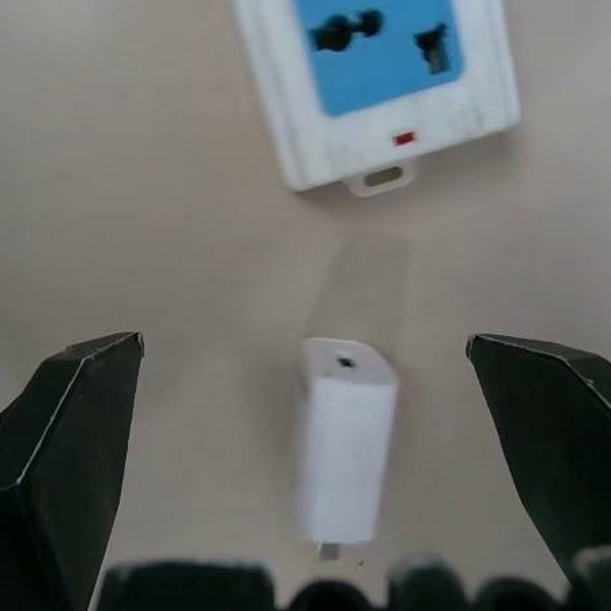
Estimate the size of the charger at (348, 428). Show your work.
True size ≈ 5.8 cm
Edge pixels: (344, 543), (352, 341)
Size in pixels = √((352 - 344)² + (543 - 341)²) = 202 px
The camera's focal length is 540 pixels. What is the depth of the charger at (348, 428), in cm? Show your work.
Depth = focal length · true size / size in pixels = 540 · 5.8 / 202 = 15.5 cm
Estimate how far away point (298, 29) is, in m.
0.126
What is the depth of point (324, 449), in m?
0.145
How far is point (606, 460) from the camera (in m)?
0.067
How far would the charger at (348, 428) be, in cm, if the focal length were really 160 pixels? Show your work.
Depth = focal length · true size / size in pixels = 160 · 5.8 / 202 = 4.6 cm
